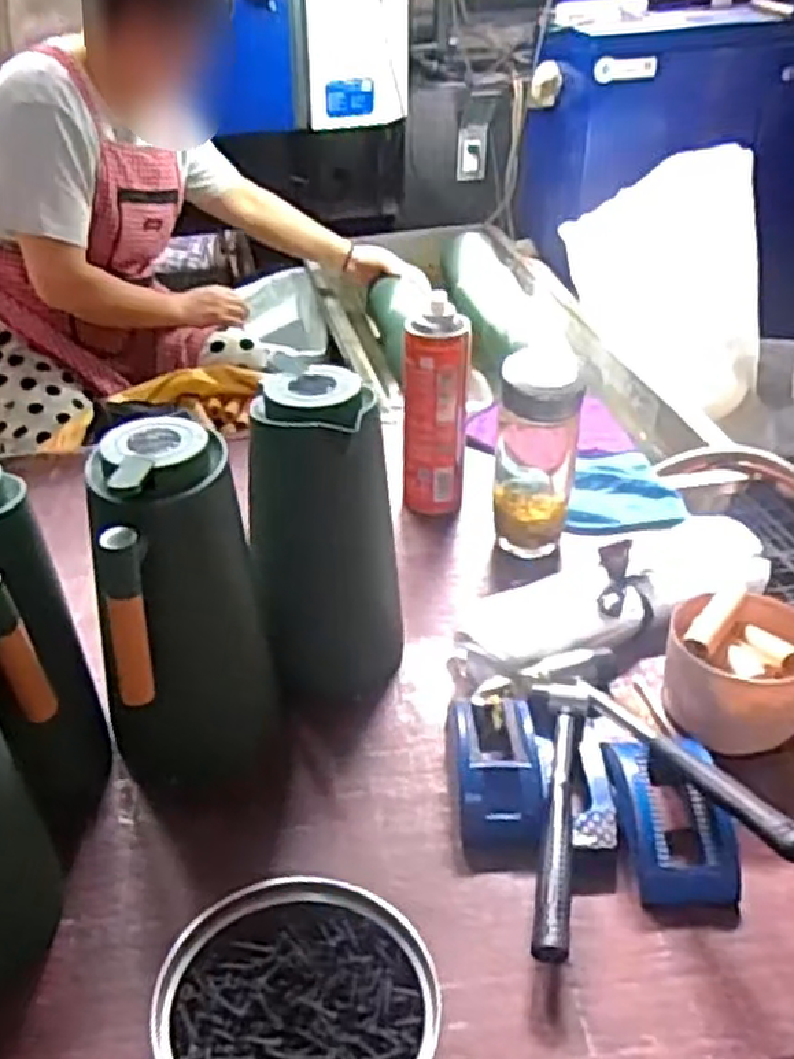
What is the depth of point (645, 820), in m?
0.627
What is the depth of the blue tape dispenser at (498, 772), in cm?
70.6
